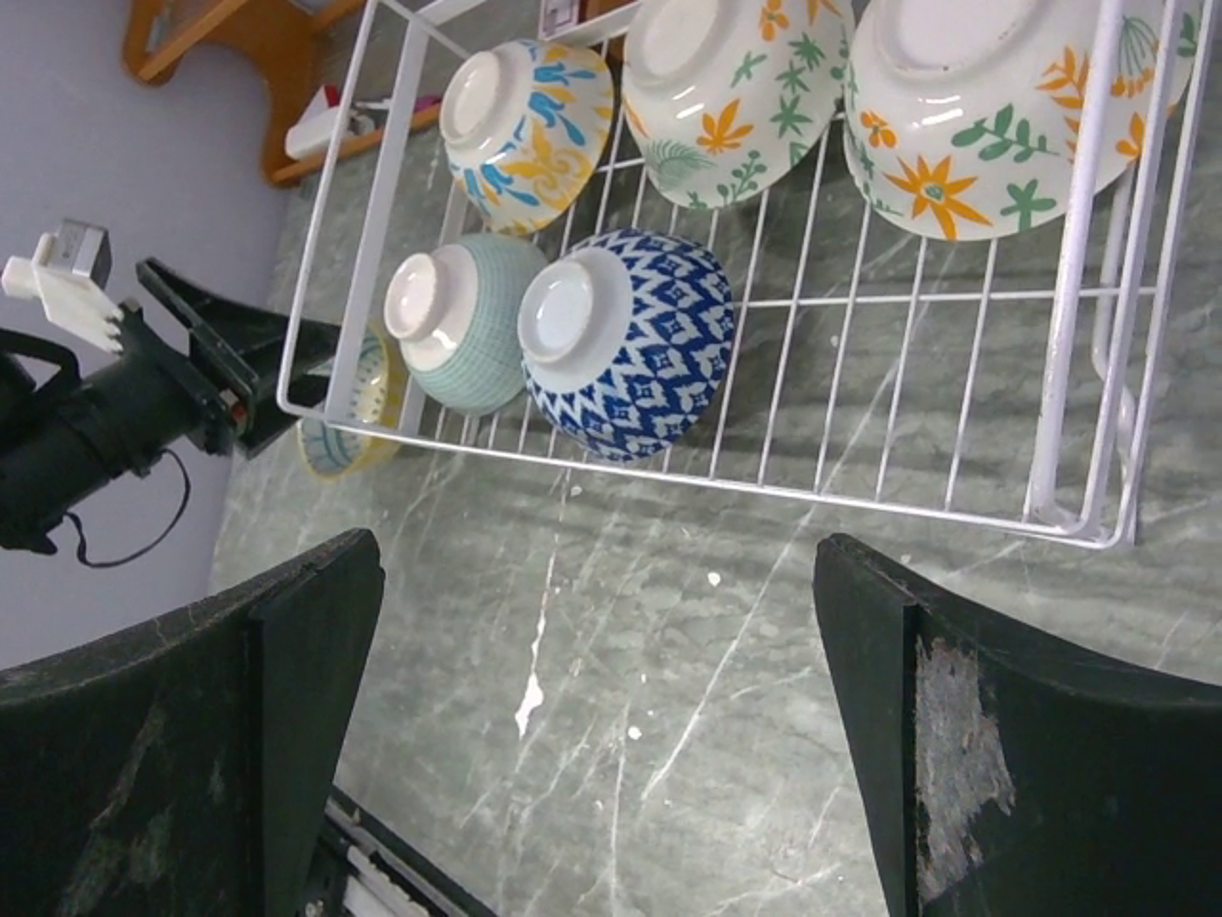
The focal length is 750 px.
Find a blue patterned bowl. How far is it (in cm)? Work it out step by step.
Position in the image: (451, 297)
Edge pixels: (443, 404), (473, 235)
Size in the image = √((473 - 443)² + (404 - 235)²) = 172 px
Actual size ≈ 9.8 cm
Depth = focal length · actual size / size in the image = 750 · 9.8 / 172 = 42.7 cm
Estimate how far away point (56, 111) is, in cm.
67.6
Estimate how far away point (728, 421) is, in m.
0.391
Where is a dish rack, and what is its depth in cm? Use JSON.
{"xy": [871, 415], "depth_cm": 34.1}
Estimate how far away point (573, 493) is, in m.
0.455
